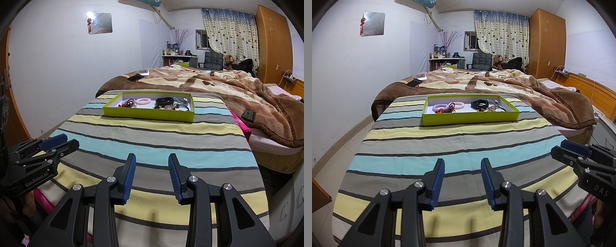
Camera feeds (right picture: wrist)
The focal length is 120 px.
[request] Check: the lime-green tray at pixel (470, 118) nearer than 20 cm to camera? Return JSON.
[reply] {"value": false}
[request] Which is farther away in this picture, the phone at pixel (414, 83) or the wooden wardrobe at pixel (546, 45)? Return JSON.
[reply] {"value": "wooden wardrobe"}
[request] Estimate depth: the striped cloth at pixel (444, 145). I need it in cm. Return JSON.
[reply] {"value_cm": 24.4}
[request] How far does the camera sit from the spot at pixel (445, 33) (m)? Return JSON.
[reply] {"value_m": 2.367}
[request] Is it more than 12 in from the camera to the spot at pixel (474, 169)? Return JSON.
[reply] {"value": false}
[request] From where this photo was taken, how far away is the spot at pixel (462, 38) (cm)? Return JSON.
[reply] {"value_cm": 239.4}
